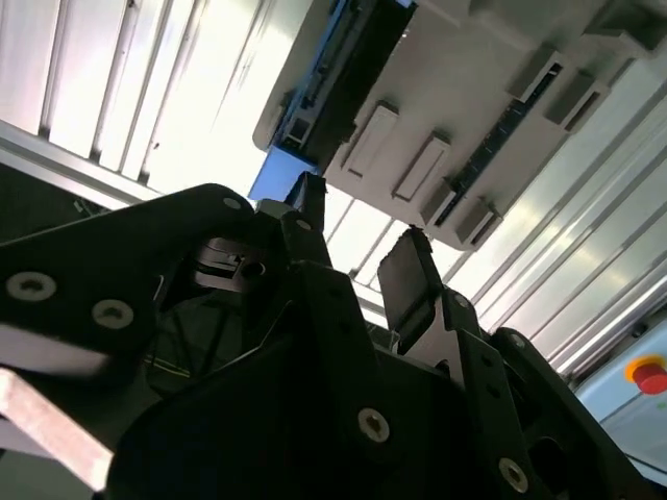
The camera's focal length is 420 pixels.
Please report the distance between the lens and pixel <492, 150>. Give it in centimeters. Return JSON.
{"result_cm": 29.7}

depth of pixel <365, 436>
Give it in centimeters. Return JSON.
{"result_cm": 6.0}

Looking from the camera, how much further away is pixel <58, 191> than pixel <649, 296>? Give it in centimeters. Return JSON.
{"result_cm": 84.0}

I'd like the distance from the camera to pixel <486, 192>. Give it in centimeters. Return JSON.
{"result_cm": 33.5}

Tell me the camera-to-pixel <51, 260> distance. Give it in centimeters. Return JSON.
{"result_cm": 6.7}

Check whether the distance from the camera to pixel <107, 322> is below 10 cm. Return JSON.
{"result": true}

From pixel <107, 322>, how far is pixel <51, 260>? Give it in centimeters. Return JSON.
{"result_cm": 1.5}

